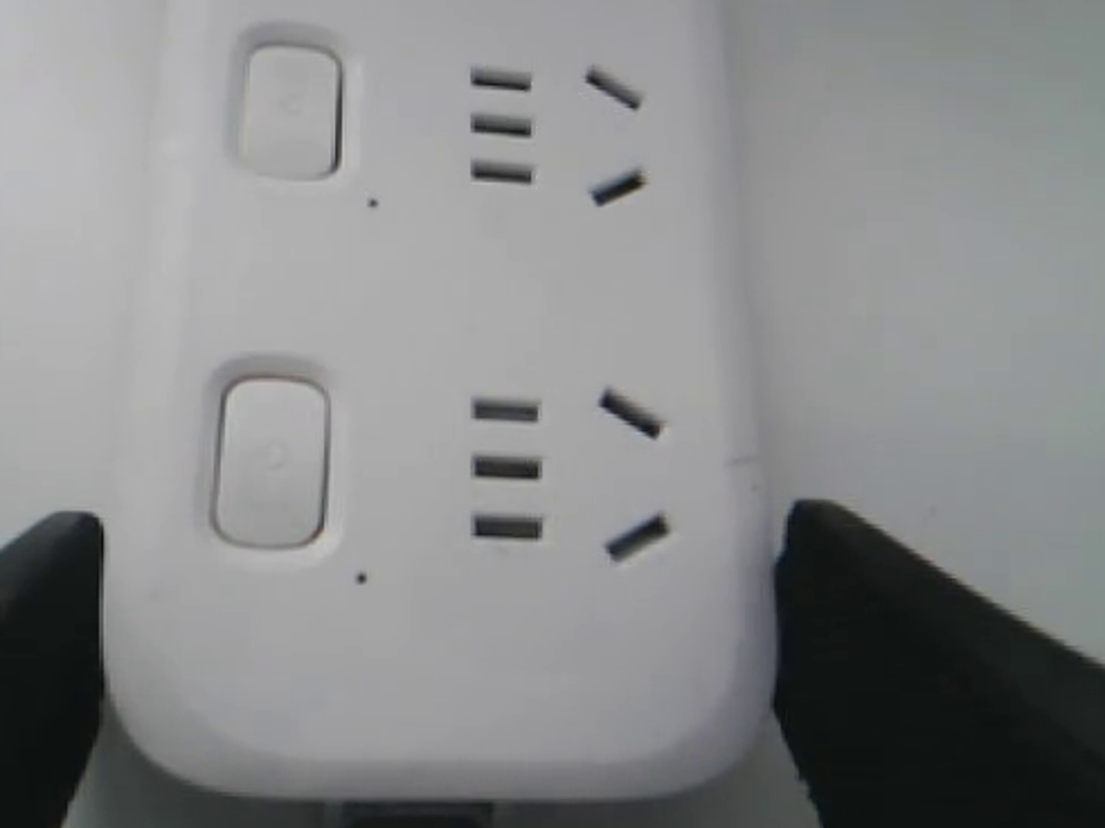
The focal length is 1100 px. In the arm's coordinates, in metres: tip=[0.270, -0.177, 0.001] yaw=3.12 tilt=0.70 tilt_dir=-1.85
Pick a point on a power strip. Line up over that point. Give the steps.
Power strip: at (457, 298)
Going straight down, the gripper lands at: (445, 631)
Offset right in the picture ≈ 0.000 m
Offset up in the picture ≈ 0.036 m
Picture right, in the arm's axes = (cos(yaw), sin(yaw)) = (cos(3.12), sin(3.12)) = (-1.000, 0.022)
Picture up, in the arm's axes = (-sin(yaw), cos(yaw)) = (-0.022, -1.000)
Move = offset right × picture right + offset up × picture up = 0.000 × (-1.000, 0.022) + 0.036 × (-0.022, -1.000) = (-0.001, -0.036) m
Target = tip + move = (0.270, -0.177) + (-0.001, -0.036) = (0.269, -0.213) m
Distance to move = √((-0.001)² + (-0.036)²) = 0.036 m
Already lined up (within 0.02 m)? 0.036 ≥ 0.02, so no
